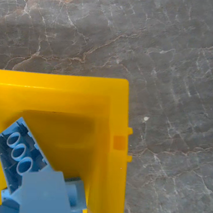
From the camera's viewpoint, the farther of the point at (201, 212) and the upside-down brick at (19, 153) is the point at (201, 212).
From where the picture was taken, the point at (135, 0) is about 22.7 centimetres away.
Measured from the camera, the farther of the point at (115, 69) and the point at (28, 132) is the point at (115, 69).
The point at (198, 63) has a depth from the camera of 22.1 centimetres.
